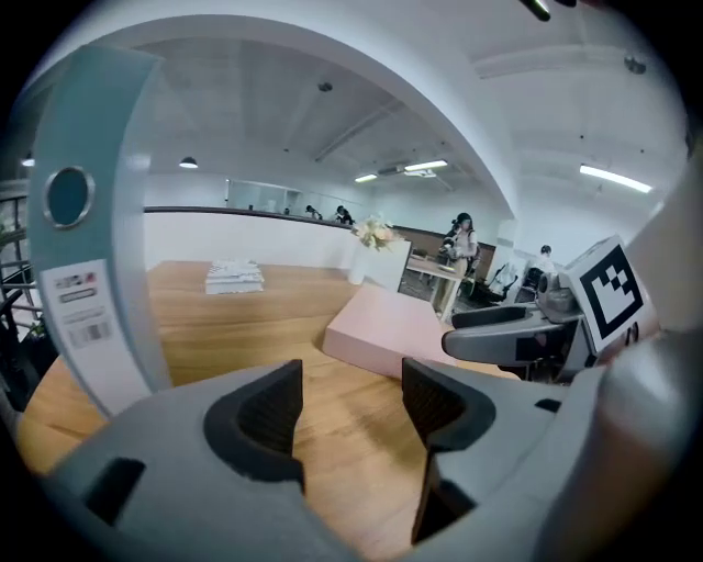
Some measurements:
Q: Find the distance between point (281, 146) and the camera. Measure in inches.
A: 168 inches
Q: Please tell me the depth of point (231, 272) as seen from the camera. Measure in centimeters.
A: 47 centimeters
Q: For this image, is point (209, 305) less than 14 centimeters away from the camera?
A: no
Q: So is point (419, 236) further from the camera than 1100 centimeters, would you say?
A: no
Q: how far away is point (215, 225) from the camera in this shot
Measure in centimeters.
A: 57 centimeters
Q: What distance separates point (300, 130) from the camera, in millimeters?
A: 3320 millimeters
